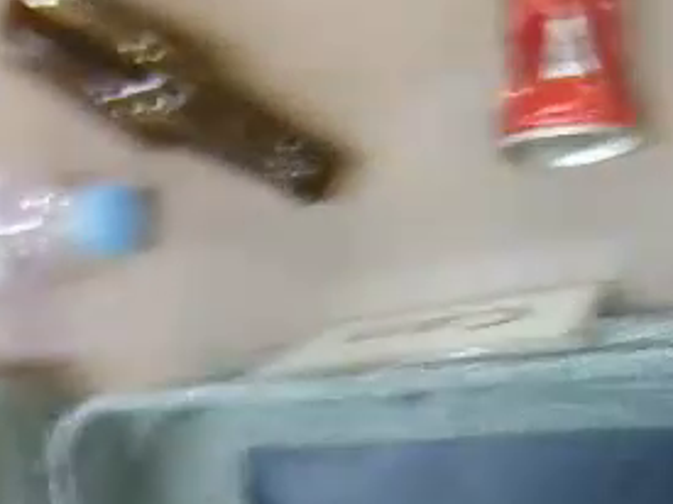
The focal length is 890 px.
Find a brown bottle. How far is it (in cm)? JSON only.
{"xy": [74, 33], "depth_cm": 36.6}
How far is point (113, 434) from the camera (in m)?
0.335
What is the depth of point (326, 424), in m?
0.359
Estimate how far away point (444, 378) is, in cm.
26.8
